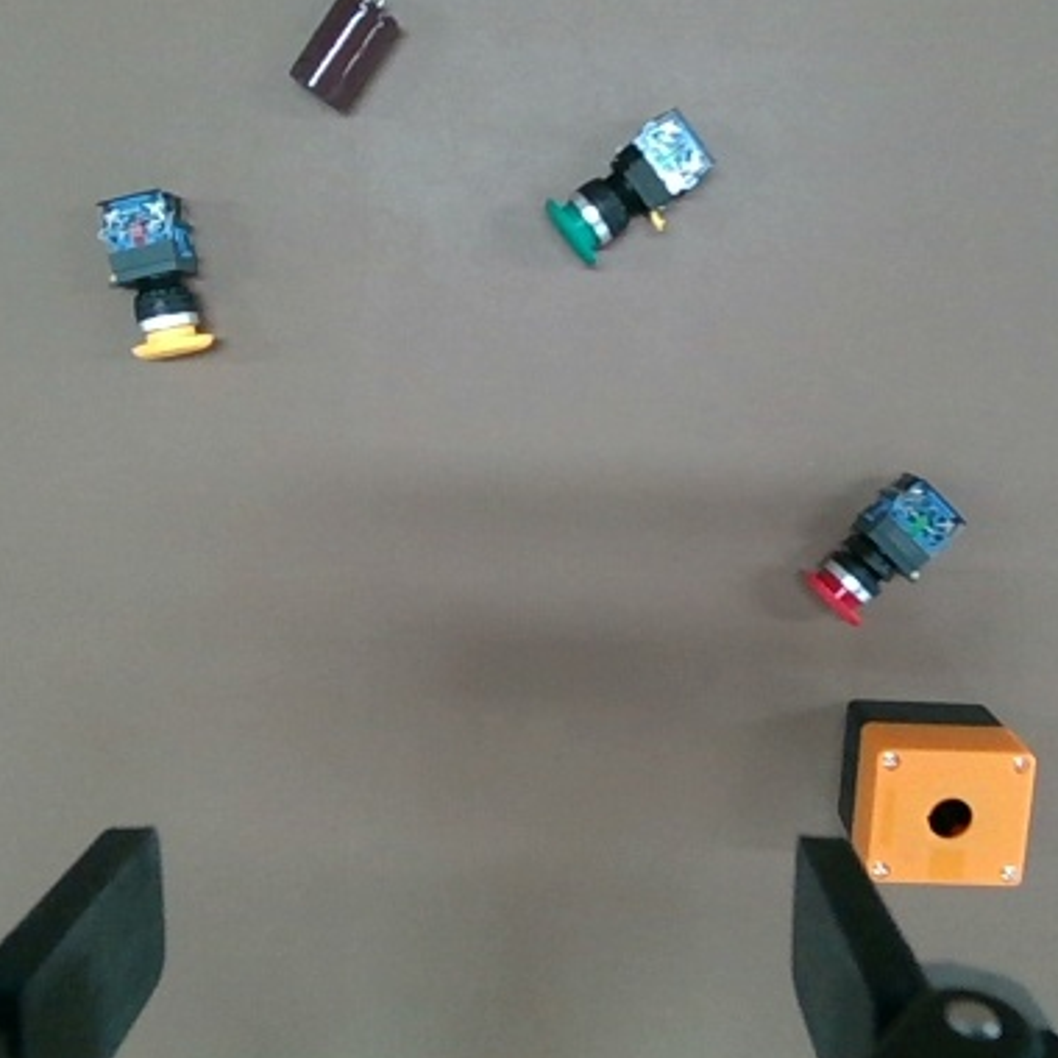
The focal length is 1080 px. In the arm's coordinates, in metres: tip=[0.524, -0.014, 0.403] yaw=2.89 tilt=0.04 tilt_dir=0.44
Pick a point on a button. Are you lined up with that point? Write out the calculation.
Button: at (157, 271)
Going straight down, the gripper lands at: (554, 471)
Offset right in the picture ≈ -0.191 m
Offset up in the picture ≈ 0.105 m
Picture right, in the arm's axes = (cos(yaw), sin(yaw)) = (cos(2.89), sin(2.89)) = (-0.969, 0.249)
Picture up, in the arm's axes = (-sin(yaw), cos(yaw)) = (-0.249, -0.969)
Move = offset right × picture right + offset up × picture up = -0.191 × (-0.969, 0.249) + 0.105 × (-0.249, -0.969) = (0.159, -0.149) m
New position = tip + move = (0.524, -0.014) + (0.159, -0.149) = (0.683, -0.163) m
Length of the move = √(0.159² + (-0.149)²) = 0.218 m
Lined up (within 0.02 m)? 0.218 ≥ 0.02, so no
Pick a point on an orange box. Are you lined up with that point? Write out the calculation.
Orange box: at (945, 803)
Going straight down, the gripper lands at: (554, 471)
Offset right in the picture ≈ 0.195 m
Offset up in the picture ≈ -0.163 m
Picture right, in the arm's axes = (cos(yaw), sin(yaw)) = (cos(2.89), sin(2.89)) = (-0.969, 0.249)
Picture up, in the arm's axes = (-sin(yaw), cos(yaw)) = (-0.249, -0.969)
Move = offset right × picture right + offset up × picture up = 0.195 × (-0.969, 0.249) + (-0.163) × (-0.249, -0.969) = (-0.148, 0.207) m
New position = tip + move = (0.524, -0.014) + (-0.148, 0.207) = (0.376, 0.193) m
Length of the move = √((-0.148)² + 0.207²) = 0.254 m
Lined up (within 0.02 m)? 0.254 ≥ 0.02, so no
